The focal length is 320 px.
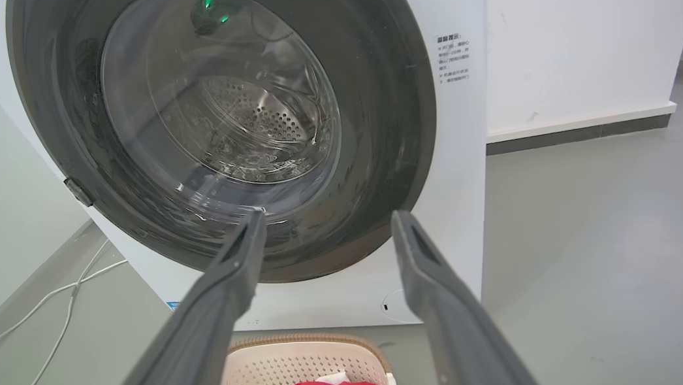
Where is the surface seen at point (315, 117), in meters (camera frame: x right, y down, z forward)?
(-0.036, -0.100, 0.428)

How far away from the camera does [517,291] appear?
0.647 m

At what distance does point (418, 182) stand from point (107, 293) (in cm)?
110.0

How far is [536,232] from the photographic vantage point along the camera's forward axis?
0.758m

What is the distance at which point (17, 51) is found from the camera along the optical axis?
0.334m

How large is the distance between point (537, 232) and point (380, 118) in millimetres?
605

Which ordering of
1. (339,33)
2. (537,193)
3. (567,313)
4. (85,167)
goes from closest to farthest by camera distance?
(339,33), (85,167), (567,313), (537,193)

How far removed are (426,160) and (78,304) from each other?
1.202 m

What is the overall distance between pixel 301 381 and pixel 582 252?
62.1 cm

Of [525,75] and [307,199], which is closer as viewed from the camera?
[307,199]

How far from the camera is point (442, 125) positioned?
0.378 metres

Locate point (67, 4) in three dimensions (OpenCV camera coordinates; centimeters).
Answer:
(-28.3, -19.5, 31.0)

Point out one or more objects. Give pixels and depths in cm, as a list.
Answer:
- basket (299, 369): 54.6 cm

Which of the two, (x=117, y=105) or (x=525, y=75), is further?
(x=525, y=75)

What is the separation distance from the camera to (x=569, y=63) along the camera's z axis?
884mm

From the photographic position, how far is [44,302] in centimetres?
101.9

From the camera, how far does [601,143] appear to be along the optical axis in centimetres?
96.0

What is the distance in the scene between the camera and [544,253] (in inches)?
27.75
